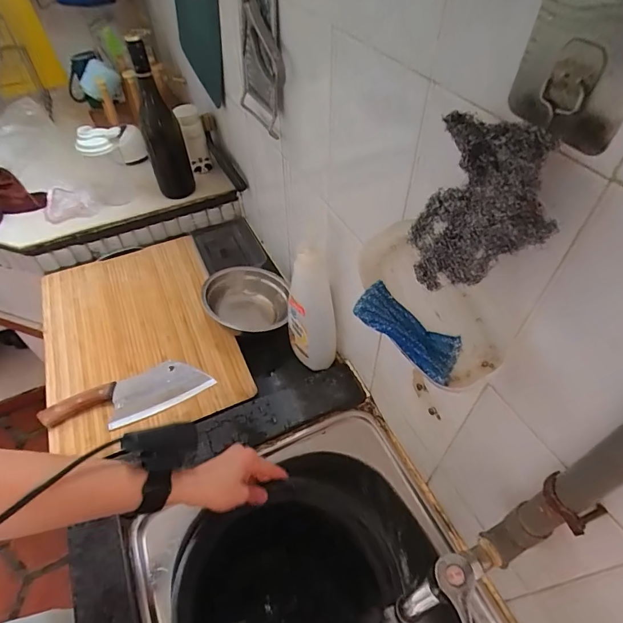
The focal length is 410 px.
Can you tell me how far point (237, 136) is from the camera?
0.82 m

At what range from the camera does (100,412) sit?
0.64 meters

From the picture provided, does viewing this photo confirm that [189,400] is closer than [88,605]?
No

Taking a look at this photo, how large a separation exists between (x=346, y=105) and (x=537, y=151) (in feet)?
2.44

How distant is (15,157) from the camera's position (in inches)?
36.23

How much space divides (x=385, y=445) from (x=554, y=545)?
27.8 centimetres

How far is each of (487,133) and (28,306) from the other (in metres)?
1.18

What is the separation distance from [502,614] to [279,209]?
786 mm

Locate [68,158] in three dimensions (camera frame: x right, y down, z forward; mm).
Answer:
(-553, -347, 932)

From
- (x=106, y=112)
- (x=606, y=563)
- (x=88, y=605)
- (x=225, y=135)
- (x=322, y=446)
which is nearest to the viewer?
(x=606, y=563)

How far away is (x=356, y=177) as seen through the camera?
1.10 m

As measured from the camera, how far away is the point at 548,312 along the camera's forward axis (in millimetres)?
279

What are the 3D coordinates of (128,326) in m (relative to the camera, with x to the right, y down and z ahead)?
(-0.342, 0.028, 0.763)

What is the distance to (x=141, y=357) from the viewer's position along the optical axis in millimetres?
739

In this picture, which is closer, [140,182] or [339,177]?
[140,182]

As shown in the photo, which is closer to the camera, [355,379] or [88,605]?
[88,605]

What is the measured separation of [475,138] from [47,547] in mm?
1459

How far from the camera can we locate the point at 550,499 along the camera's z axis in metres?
0.30

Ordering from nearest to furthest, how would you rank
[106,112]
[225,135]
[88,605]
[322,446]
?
[88,605] → [322,446] → [225,135] → [106,112]

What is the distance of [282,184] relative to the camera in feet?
2.84

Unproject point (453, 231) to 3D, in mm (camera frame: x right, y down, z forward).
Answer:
(95, -54, 275)

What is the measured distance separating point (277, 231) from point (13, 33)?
0.77 m

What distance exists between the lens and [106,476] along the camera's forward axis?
38.2 centimetres
